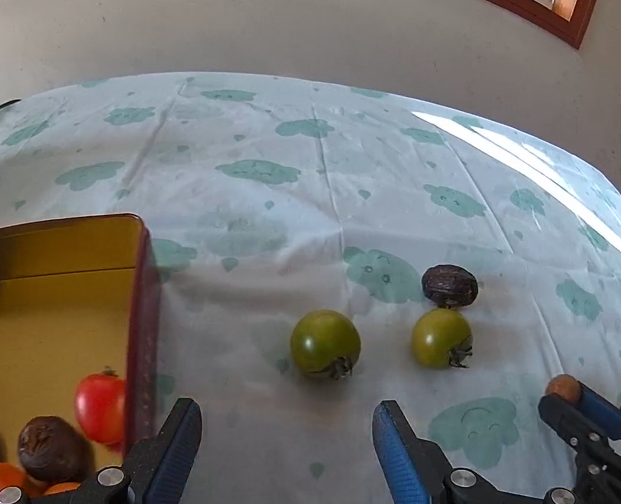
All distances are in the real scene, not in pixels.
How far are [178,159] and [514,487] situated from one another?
14.22 inches

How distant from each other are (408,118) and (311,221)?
0.908ft

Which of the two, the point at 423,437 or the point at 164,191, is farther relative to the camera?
the point at 164,191

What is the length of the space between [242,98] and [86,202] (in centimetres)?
24.2

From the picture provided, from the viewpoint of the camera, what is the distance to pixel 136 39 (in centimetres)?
68.0

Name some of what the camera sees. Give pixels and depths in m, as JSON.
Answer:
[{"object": "gold tin tray", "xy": [6, 246], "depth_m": 0.171}, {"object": "red tomato", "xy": [99, 408], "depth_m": 0.131}, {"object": "dark wrinkled fruit", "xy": [449, 285], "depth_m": 0.217}]

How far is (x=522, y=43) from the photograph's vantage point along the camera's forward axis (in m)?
0.72

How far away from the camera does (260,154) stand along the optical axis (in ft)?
1.08

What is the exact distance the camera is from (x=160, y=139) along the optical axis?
0.33 meters

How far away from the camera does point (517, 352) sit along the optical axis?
222 mm

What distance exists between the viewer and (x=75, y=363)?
6.53 inches

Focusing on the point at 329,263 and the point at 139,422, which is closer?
the point at 139,422

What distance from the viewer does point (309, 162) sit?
1.089 ft

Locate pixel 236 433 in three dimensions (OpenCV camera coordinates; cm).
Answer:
(-3.6, 8.8, 15.9)

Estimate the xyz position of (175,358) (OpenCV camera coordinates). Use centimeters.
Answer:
(-7.4, 5.6, 18.2)

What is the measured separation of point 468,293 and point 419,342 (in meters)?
0.05

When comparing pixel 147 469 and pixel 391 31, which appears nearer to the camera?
pixel 147 469

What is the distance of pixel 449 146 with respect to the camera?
422mm
